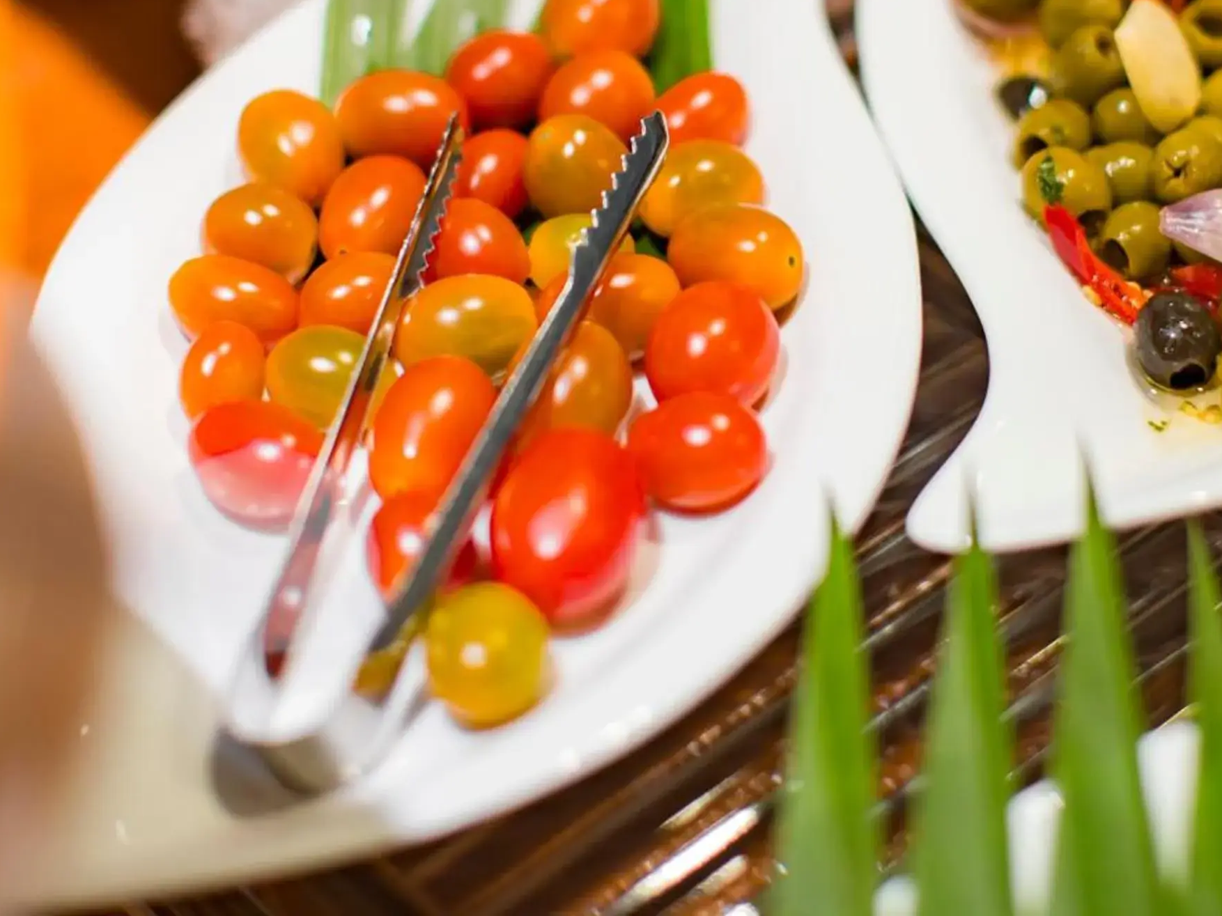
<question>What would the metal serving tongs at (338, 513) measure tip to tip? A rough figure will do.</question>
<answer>About 19 cm</answer>
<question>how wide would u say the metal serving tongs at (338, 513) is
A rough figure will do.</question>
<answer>About 4 cm</answer>
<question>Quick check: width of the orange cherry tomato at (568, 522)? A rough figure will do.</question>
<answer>About 4 cm</answer>
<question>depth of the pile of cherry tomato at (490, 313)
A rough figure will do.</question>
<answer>About 76 cm</answer>
